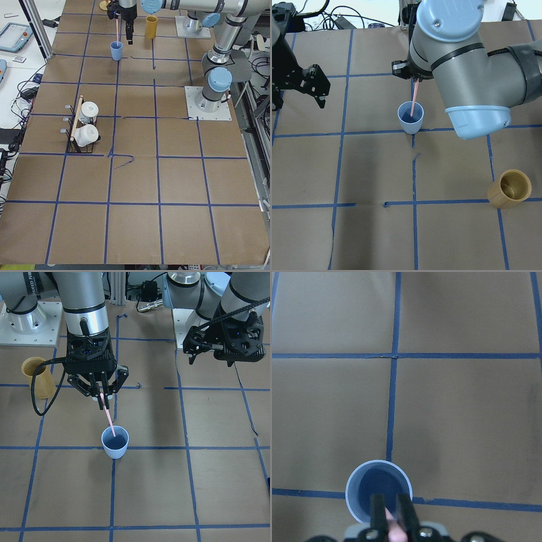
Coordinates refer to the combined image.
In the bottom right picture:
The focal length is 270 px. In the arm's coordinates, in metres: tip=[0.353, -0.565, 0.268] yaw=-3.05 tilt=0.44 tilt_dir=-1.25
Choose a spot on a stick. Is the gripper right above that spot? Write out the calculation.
Stick: pixel (397, 541)
Where the gripper would land: (399, 505)
Offset right in the picture ≈ 0.004 m
Offset up in the picture ≈ -0.011 m
Picture right, in the arm's axes = (cos(yaw), sin(yaw)) = (cos(-3.05), sin(-3.05)) = (-0.996, -0.091)
Picture up, in the arm's axes = (-sin(yaw), cos(yaw)) = (0.091, -0.996)
Move = offset right × picture right + offset up × picture up = 0.004 × (-0.996, -0.091) + (-0.011) × (0.091, -0.996) = (-0.005, 0.011) m
Target = tip + move = (0.353, -0.565) + (-0.005, 0.011) = (0.348, -0.554) m
Distance to move = √((-0.005)² + 0.011²) = 0.012 m
Lined up (within 0.02 m)? 0.012 < 0.02, so yes
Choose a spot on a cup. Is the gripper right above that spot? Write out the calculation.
Cup: pixel (364, 490)
Where the gripper would land: (399, 505)
Offset right in the picture ≈ -0.048 m
Offset up in the picture ≈ 0.022 m
Picture right, in the arm's axes = (cos(yaw), sin(yaw)) = (cos(-3.05), sin(-3.05)) = (-0.996, -0.091)
Picture up, in the arm's axes = (-sin(yaw), cos(yaw)) = (0.091, -0.996)
Move = offset right × picture right + offset up × picture up = -0.048 × (-0.996, -0.091) + 0.022 × (0.091, -0.996) = (0.050, -0.018) m
Target = tip + move = (0.353, -0.565) + (0.050, -0.018) = (0.403, -0.583) m
Distance to move = √(0.050² + (-0.018)²) = 0.053 m
Lined up (within 0.02 m)? 0.053 ≥ 0.02, so no
